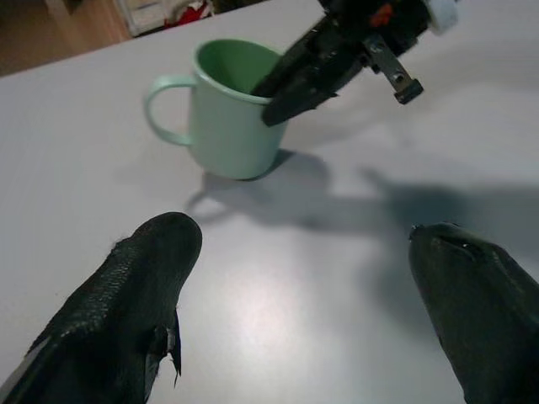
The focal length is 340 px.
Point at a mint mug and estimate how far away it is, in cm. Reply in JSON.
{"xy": [227, 138], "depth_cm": 25.2}
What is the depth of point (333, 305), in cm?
21.6
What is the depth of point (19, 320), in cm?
23.5
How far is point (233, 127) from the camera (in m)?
0.24
